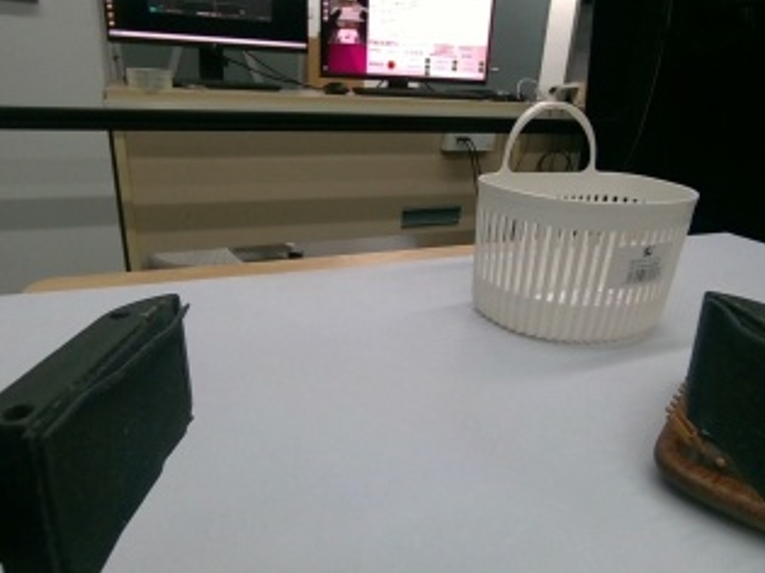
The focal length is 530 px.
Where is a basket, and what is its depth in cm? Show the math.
Position in the image: (584, 253)
Edge pixels: (478, 198), (678, 259)
Size in the image = sqrt((678 - 478)^2 + (259 - 198)^2) = 209 px
True size ≈ 14.2 cm
Depth = focal length * true size / size in the image = 530 * 14.2 / 209 = 36.0 cm
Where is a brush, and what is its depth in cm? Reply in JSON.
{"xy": [715, 469], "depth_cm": 22.1}
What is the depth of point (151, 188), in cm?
136.3
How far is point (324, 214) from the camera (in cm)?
157.4
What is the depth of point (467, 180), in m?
1.703
